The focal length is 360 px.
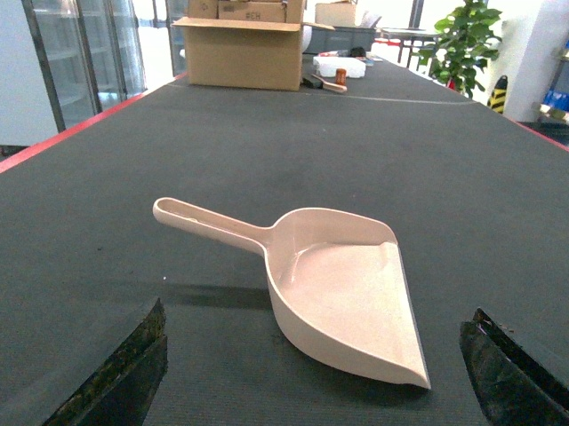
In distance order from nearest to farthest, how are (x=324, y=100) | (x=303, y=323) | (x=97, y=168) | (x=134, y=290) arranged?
(x=303, y=323)
(x=134, y=290)
(x=97, y=168)
(x=324, y=100)

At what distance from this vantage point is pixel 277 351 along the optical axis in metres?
0.330

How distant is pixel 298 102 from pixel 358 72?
2.444 ft

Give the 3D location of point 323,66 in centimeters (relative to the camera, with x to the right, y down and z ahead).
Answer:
(15.2, -80.1, 183.4)

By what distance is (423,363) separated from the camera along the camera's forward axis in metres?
0.322

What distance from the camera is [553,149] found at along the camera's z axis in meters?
0.940

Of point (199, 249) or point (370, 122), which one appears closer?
point (199, 249)

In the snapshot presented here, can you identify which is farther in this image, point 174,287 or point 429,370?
point 174,287

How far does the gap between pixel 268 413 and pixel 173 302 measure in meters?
0.159

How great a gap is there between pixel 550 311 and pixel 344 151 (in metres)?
0.539

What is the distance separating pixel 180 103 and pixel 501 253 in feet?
3.403

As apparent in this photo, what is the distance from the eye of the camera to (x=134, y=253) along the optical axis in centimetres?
44.8

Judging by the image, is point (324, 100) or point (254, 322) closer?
point (254, 322)

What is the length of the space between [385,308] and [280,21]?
1.292m

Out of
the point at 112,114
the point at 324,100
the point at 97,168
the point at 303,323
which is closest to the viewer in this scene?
the point at 303,323

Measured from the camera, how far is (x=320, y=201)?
60.7cm

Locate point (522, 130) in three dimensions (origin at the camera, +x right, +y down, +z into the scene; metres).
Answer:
(0.710, -0.283, 1.098)

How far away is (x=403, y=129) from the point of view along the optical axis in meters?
1.031

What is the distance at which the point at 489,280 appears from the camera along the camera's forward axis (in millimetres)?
439

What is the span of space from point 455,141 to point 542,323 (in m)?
0.679

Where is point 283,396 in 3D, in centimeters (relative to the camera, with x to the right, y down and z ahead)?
(-0.9, 14.6, 29.3)

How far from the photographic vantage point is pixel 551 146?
3.134 feet

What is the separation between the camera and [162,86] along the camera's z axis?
1.388 m
